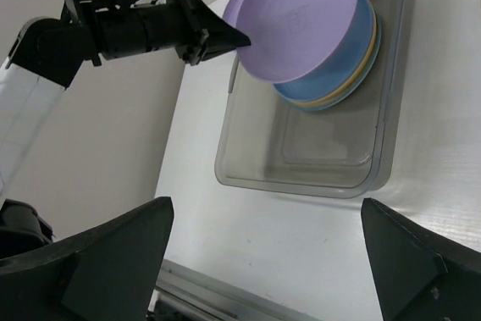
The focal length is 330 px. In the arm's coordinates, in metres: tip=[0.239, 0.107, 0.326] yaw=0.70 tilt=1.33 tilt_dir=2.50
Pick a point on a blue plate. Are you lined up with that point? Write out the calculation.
Blue plate: pixel (330, 75)
Going straight down, the gripper lands at: (467, 256)
Error right in the image ≈ -0.114 m
Error up in the image ≈ 0.251 m
Image right, in the arm's axes = (cos(yaw), sin(yaw)) = (cos(0.70), sin(0.70)) = (0.765, 0.644)
Image up, in the arm's axes = (-sin(yaw), cos(yaw)) = (-0.644, 0.765)
Move = error right × image right + error up × image up = -0.114 × (0.765, 0.644) + 0.251 × (-0.644, 0.765) = (-0.249, 0.119) m
Goal = tip + move = (0.239, 0.107) + (-0.249, 0.119) = (-0.010, 0.226) m
Length of the move = √((-0.249)² + 0.119²) = 0.276 m
Lined up (within 0.02 m)? 0.276 ≥ 0.02, so no
